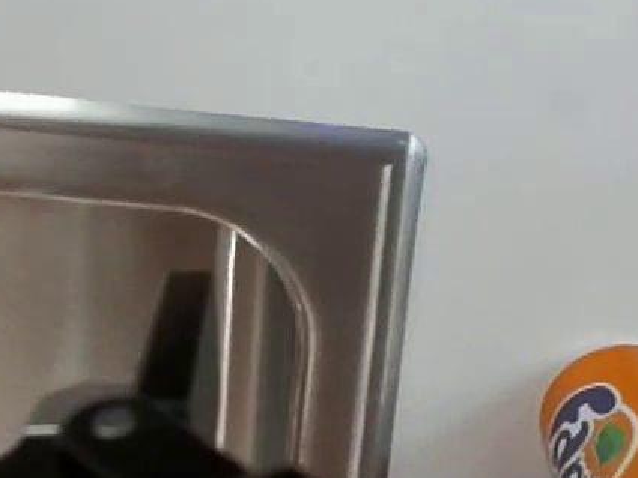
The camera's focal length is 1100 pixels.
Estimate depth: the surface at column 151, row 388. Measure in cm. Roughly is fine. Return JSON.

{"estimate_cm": 13}

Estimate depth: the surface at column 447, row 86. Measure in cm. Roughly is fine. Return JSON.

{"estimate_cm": 37}

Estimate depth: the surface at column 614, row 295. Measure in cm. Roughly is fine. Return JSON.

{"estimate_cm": 39}

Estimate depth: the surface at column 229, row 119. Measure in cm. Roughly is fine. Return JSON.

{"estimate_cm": 37}

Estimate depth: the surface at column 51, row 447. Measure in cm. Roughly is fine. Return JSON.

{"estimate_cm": 12}

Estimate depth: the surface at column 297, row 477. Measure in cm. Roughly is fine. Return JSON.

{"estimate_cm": 10}

